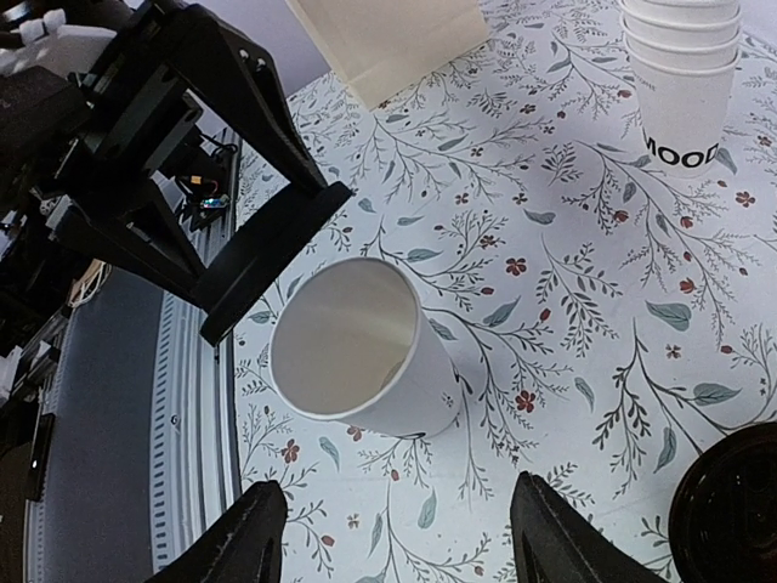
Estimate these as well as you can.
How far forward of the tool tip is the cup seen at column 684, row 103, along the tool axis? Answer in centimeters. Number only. 17.9
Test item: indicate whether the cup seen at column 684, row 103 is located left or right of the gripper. right
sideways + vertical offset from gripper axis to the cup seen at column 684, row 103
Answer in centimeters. right by 19.6, up by 11.0
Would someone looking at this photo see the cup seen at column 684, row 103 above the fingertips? yes
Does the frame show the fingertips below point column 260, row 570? no
